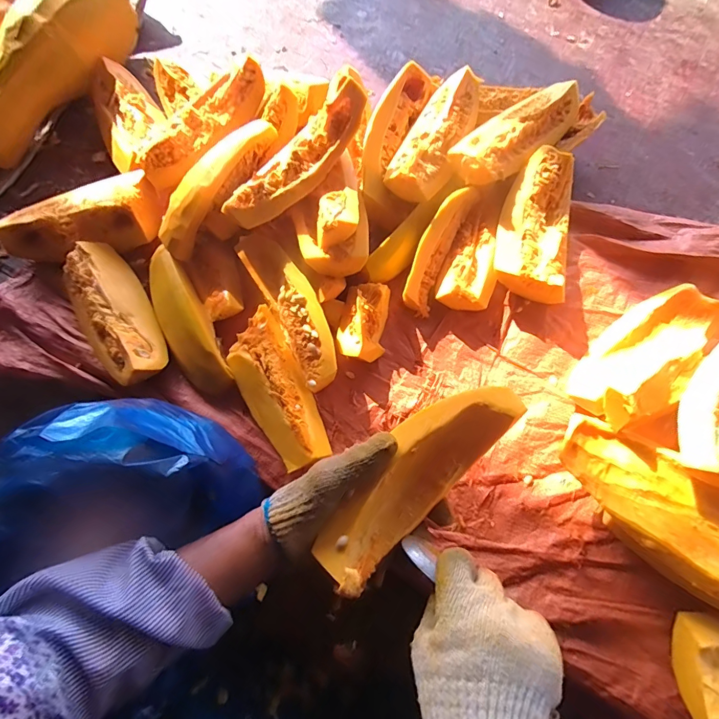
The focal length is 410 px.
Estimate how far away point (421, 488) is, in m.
0.311
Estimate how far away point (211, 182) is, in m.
0.454
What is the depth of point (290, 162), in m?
0.427
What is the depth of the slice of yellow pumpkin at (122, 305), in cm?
47.9
